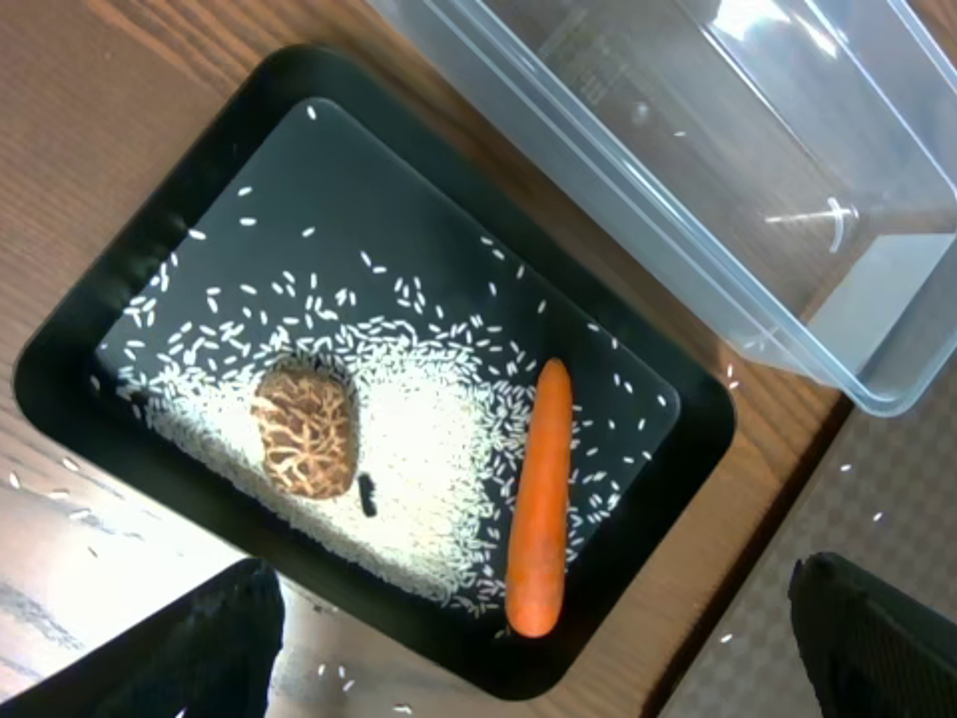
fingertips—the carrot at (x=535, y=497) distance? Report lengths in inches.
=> Approximately 8.9 inches.
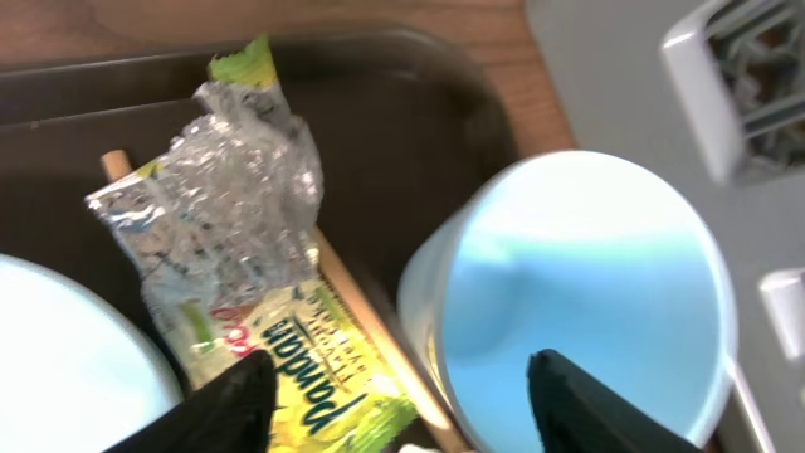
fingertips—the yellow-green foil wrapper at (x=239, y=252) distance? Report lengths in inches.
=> Approximately 2.9 inches.
